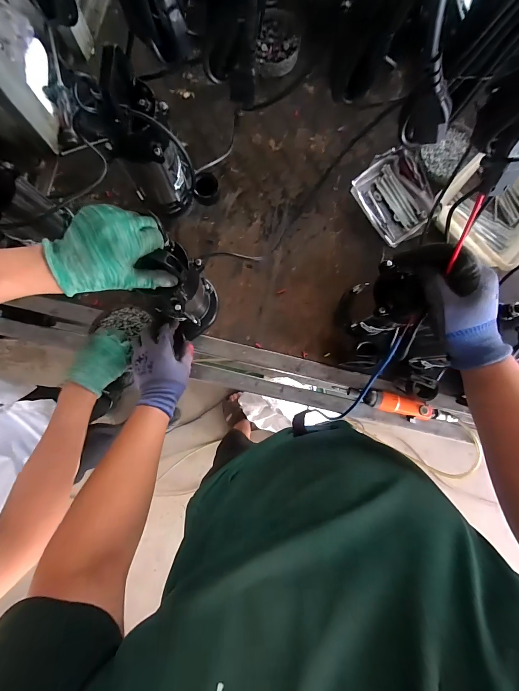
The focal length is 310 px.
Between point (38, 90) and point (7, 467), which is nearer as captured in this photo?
point (7, 467)

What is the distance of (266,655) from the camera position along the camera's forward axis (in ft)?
0.579

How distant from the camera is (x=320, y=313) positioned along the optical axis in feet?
2.272

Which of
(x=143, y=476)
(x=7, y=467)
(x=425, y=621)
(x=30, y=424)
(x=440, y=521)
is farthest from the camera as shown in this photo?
(x=30, y=424)

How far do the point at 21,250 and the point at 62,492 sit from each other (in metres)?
0.349

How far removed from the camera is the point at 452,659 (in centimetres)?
17.9

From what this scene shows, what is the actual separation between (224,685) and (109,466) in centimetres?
31.0

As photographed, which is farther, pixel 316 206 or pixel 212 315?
pixel 316 206

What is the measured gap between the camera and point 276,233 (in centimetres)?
70.9

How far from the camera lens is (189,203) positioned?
65.4cm

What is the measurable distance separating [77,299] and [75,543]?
498mm

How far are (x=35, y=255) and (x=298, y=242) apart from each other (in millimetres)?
523

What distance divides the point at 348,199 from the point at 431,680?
2.547 ft

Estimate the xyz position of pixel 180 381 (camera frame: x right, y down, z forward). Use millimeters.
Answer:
(-143, 66, 556)

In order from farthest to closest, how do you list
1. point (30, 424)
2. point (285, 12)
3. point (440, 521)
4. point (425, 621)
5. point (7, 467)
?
point (285, 12) > point (30, 424) > point (7, 467) > point (440, 521) > point (425, 621)

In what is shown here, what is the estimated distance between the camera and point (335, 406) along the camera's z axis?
2.263ft

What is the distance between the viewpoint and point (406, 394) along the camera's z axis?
0.656m

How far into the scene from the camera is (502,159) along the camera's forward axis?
24.2 centimetres

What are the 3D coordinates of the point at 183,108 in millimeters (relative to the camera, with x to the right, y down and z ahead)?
(-178, -553, 718)

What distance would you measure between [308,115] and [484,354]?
68.4cm

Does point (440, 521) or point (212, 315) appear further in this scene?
point (212, 315)

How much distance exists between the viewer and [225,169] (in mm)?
719

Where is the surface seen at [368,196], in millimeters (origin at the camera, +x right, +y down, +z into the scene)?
(250, -341, 706)
